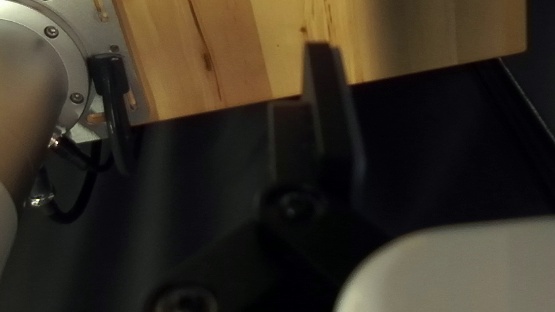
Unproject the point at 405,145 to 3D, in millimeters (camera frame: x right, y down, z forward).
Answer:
(126, -12, 701)

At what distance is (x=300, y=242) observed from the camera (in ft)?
0.325

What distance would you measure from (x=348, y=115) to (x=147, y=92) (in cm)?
41.7

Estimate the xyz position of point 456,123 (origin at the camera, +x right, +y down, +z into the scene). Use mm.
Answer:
(182, -34, 722)

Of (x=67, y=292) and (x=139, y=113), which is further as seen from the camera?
(x=67, y=292)

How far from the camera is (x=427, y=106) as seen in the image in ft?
2.412

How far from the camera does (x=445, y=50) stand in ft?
1.690

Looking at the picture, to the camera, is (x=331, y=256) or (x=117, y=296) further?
(x=117, y=296)

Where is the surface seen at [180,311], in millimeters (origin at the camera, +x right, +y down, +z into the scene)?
(-13, 20, 94)

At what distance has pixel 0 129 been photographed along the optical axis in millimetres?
381

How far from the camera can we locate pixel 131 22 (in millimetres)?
484

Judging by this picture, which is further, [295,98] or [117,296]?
[117,296]

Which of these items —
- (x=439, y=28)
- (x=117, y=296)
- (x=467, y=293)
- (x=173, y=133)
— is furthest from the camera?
(x=173, y=133)

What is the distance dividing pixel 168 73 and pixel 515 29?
0.833 ft

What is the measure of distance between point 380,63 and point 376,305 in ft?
1.496

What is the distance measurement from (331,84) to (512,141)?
62.7 cm

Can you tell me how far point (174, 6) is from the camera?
1.573 ft

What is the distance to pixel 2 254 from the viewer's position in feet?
1.141

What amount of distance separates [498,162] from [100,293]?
38.9cm

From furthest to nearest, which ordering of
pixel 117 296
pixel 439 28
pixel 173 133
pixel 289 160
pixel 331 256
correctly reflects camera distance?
pixel 173 133
pixel 117 296
pixel 439 28
pixel 289 160
pixel 331 256

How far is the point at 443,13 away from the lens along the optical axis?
19.56 inches

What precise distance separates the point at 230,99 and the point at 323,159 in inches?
16.61

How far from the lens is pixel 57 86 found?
0.454 m
